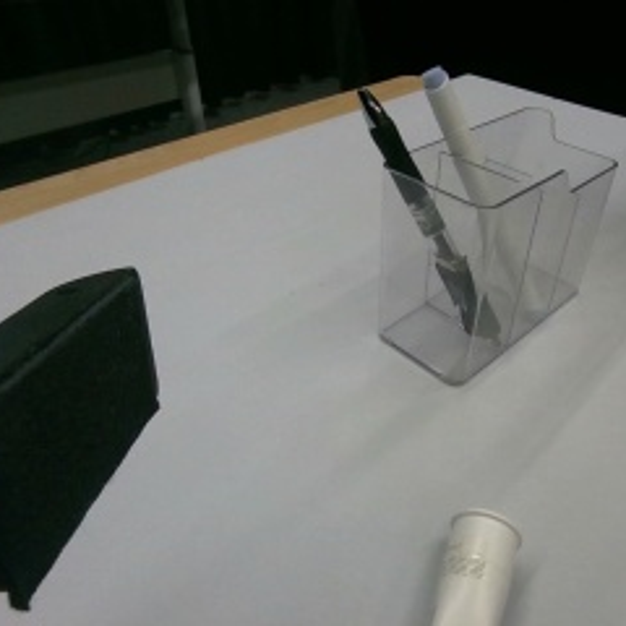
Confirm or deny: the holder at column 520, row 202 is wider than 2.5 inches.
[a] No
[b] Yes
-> b
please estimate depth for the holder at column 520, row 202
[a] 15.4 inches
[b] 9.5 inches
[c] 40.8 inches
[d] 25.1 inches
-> b
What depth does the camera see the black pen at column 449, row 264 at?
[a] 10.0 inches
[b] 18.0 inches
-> a
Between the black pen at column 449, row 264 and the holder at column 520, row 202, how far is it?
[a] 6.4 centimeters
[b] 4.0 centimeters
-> b
